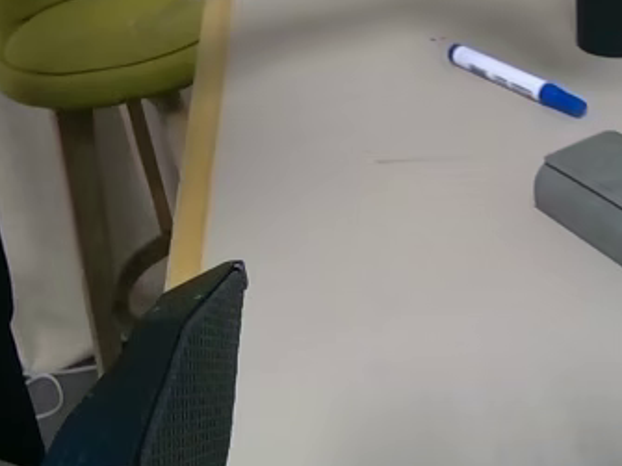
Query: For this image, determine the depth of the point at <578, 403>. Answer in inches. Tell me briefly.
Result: 11 inches or so.
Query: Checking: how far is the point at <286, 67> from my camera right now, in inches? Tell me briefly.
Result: Roughly 23 inches from the viewpoint.
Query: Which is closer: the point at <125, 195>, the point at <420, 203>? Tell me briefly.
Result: The point at <420, 203> is nearer the lens.
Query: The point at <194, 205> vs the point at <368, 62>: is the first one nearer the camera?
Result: Yes.
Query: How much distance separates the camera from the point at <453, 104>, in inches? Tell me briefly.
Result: Close to 19 inches.
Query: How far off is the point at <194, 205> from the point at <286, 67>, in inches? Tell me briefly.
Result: About 8 inches.
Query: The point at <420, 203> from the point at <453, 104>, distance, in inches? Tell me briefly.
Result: roughly 5 inches
